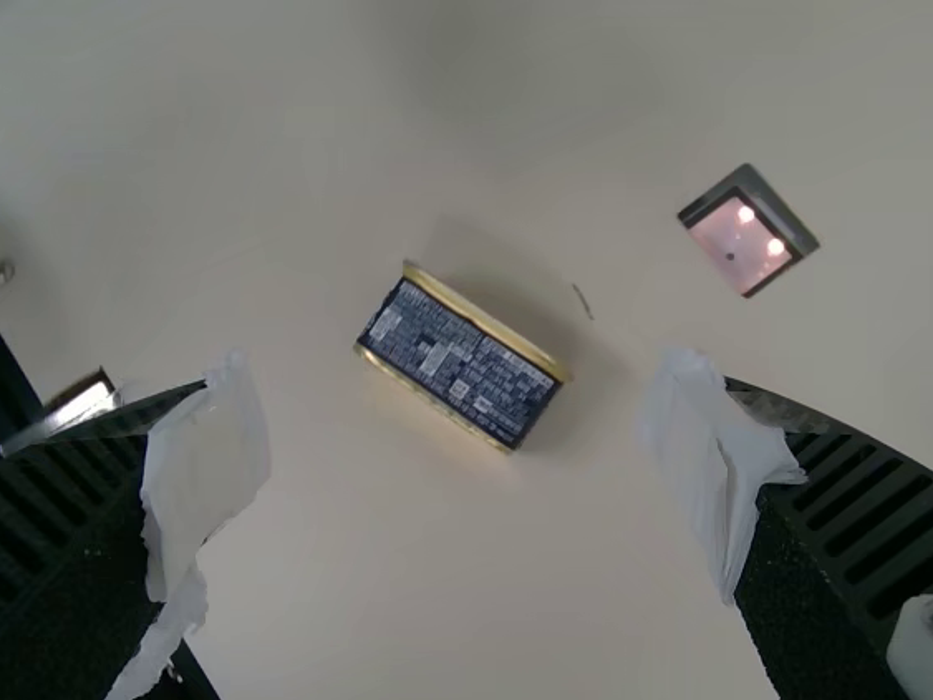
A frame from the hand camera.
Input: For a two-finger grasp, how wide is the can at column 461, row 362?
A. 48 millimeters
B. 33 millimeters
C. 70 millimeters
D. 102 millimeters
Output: A
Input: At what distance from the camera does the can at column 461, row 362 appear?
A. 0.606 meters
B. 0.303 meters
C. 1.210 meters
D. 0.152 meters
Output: B
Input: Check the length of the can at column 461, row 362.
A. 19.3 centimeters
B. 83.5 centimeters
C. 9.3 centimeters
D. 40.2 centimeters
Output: C
